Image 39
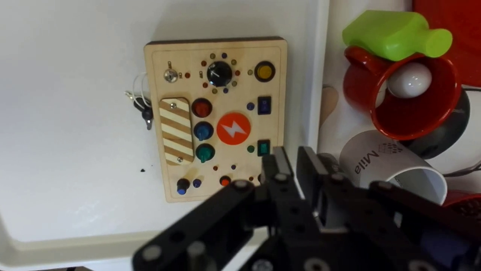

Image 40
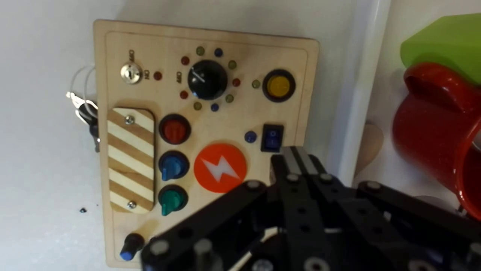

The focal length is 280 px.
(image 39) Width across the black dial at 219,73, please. My estimate is 27 mm.
